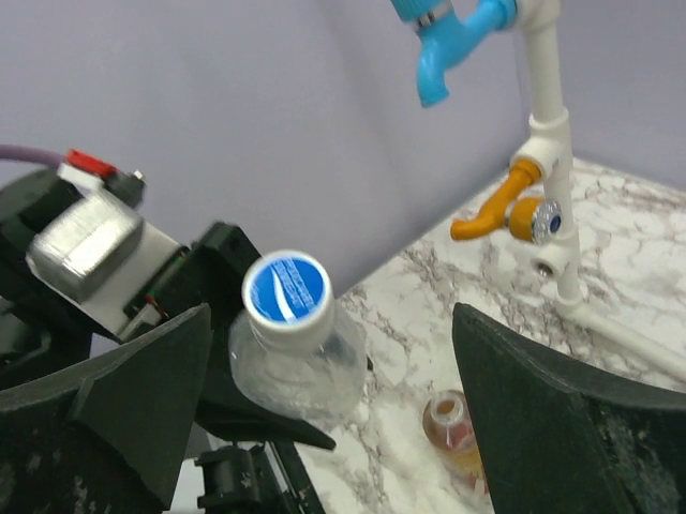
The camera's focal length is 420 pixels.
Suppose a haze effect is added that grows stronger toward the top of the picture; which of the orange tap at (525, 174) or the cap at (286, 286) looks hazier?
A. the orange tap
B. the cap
A
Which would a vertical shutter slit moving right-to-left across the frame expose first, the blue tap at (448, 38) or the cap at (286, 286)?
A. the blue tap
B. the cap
A
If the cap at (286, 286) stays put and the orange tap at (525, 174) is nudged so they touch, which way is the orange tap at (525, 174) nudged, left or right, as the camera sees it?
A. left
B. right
A
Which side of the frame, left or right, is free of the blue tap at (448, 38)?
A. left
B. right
A
